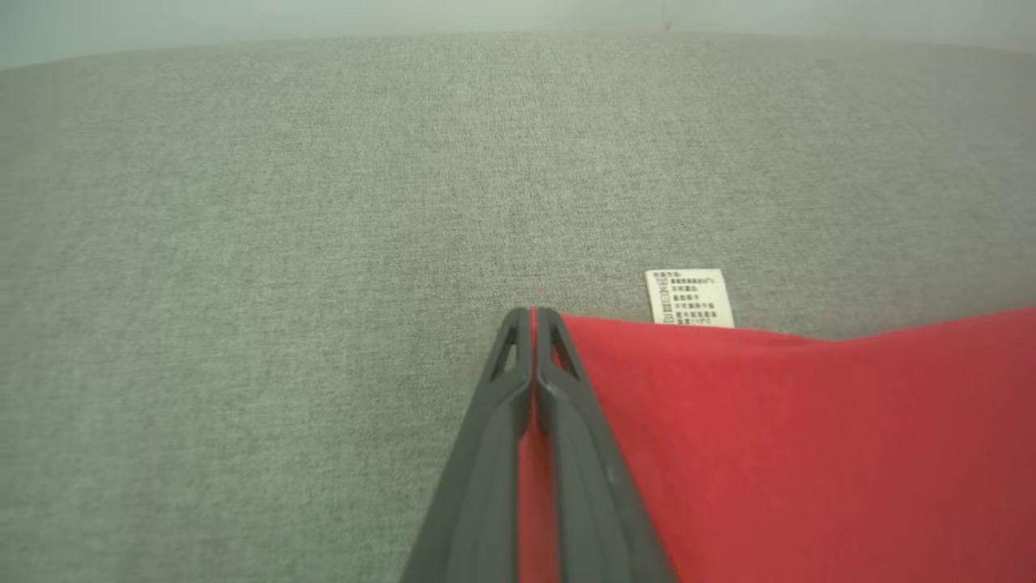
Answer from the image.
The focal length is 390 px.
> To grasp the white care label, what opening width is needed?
About 2.7 centimeters.
